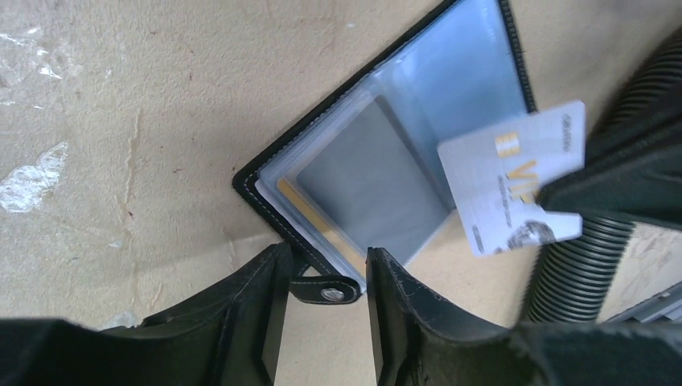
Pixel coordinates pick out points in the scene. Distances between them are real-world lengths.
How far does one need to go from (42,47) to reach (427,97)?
0.482ft

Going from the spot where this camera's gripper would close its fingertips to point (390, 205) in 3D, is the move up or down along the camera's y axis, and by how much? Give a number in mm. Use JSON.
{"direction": "up", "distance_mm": 19}

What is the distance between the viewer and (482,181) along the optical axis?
0.502ft

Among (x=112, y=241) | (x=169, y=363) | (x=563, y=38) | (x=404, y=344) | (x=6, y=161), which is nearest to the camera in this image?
(x=169, y=363)

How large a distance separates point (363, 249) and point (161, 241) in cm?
9.3

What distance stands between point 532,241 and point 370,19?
5.31 inches

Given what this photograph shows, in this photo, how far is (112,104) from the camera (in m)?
0.119

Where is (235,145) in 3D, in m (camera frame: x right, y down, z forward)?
(-0.045, -0.020, 0.143)

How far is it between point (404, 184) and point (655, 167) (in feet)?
0.328

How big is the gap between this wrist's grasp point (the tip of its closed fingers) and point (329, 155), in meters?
0.041

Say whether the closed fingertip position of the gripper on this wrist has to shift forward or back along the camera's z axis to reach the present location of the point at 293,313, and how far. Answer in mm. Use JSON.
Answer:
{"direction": "forward", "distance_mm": 42}

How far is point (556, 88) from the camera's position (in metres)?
0.218

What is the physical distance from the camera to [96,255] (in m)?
0.134

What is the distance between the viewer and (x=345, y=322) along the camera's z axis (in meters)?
0.211

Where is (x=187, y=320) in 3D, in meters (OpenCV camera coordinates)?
(-0.032, 0.026, 0.071)

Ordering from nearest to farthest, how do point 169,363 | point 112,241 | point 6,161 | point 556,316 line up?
1. point 169,363
2. point 6,161
3. point 112,241
4. point 556,316

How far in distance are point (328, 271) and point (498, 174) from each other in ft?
0.308

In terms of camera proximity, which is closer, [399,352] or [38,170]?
[399,352]

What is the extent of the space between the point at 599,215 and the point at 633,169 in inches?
1.05

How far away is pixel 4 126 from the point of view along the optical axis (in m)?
0.109

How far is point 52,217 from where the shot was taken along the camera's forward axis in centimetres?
12.3

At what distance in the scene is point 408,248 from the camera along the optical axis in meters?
0.193

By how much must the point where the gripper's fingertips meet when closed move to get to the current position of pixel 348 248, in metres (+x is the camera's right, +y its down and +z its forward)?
(0.009, 0.002, 0.027)

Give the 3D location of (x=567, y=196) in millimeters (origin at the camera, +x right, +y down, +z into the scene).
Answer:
(96, 1, 149)

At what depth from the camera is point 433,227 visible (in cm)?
19.7

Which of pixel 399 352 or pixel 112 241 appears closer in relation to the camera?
pixel 399 352

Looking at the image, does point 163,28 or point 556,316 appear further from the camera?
point 556,316
